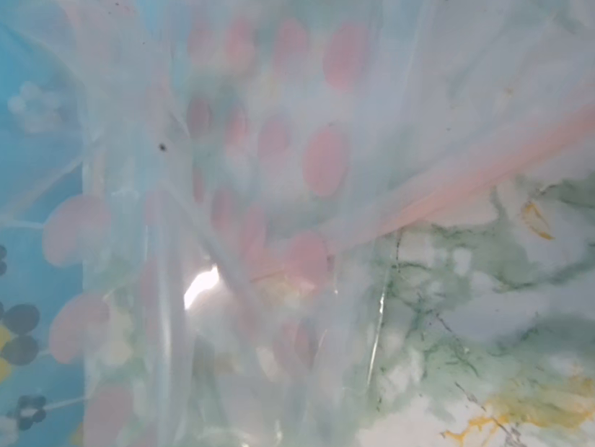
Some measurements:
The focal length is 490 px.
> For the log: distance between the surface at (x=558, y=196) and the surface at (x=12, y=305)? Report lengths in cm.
About 50.8 cm.
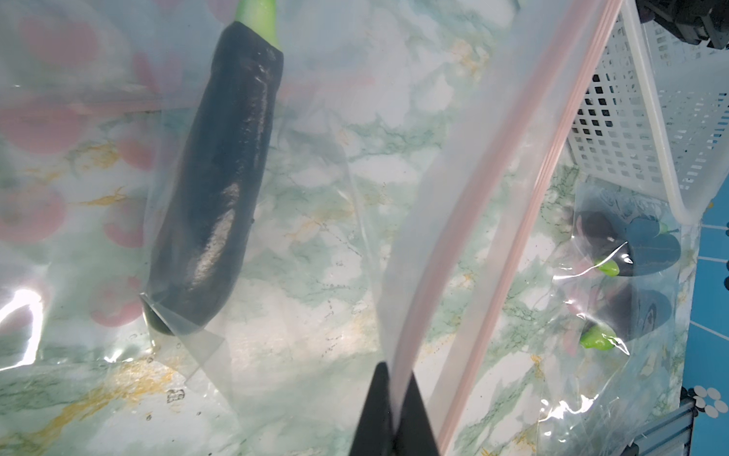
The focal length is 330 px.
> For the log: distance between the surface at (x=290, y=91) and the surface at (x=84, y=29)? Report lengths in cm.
About 10.5 cm.
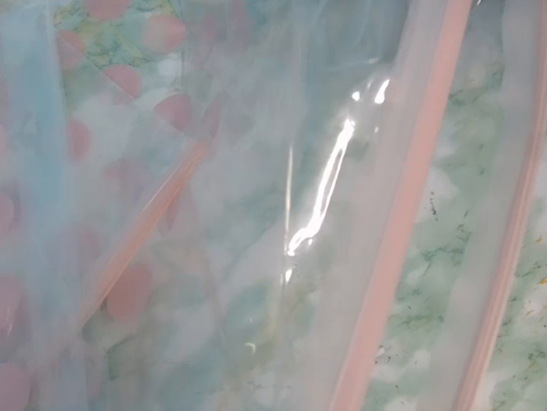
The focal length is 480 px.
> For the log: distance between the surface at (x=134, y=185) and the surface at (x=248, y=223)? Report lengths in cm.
About 6.1 cm.
